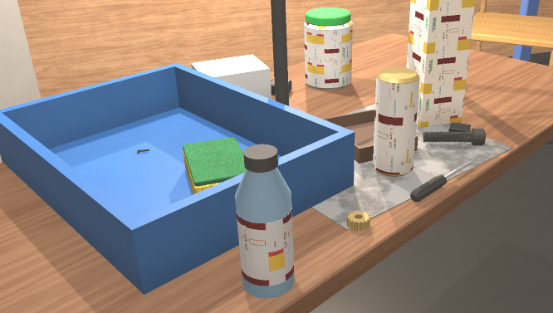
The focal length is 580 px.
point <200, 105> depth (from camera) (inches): 36.8
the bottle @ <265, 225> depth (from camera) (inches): 20.2
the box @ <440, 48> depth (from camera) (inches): 32.8
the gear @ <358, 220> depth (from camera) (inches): 25.3
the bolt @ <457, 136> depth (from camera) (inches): 32.1
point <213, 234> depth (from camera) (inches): 23.6
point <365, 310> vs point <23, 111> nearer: point <23, 111>
